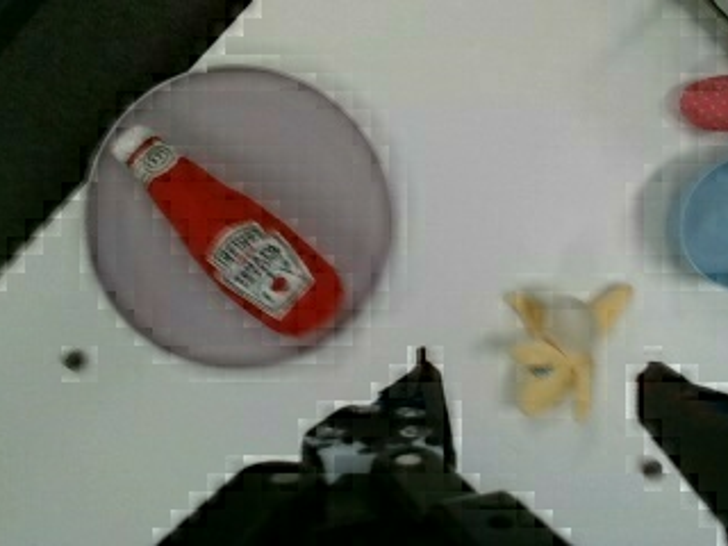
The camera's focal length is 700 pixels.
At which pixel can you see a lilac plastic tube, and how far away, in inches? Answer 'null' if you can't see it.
null

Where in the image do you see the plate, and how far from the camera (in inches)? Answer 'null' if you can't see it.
<133, 285>, 22.7 inches

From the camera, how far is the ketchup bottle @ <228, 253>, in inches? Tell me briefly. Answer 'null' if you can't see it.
It's roughly 21.9 inches from the lens.

